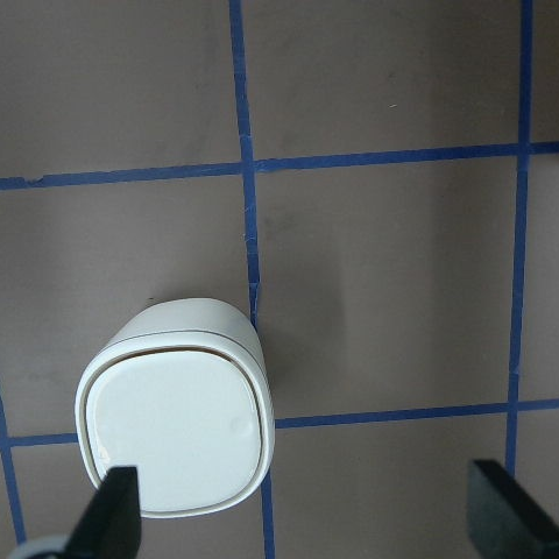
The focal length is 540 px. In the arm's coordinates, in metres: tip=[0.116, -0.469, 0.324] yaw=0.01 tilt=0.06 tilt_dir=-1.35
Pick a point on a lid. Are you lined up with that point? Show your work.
Lid: pixel (172, 414)
Where the gripper would land: (270, 292)
Offset right in the image ≈ -0.068 m
Offset up in the image ≈ -0.055 m
Image right, in the arm's axes = (cos(yaw), sin(yaw)) = (cos(0.01), sin(0.01)) = (1.000, 0.010)
Image up, in the arm's axes = (-sin(yaw), cos(yaw)) = (-0.010, 1.000)
Move = offset right × image right + offset up × image up = -0.068 × (1.000, 0.010) + (-0.055) × (-0.010, 1.000) = (-0.067, -0.056) m
Target = tip + move = (0.116, -0.469) + (-0.067, -0.056) = (0.049, -0.525) m
Length of the move = √((-0.067)² + (-0.056)²) = 0.087 m
Lined up (within 0.02 m)? 0.087 ≥ 0.02, so no
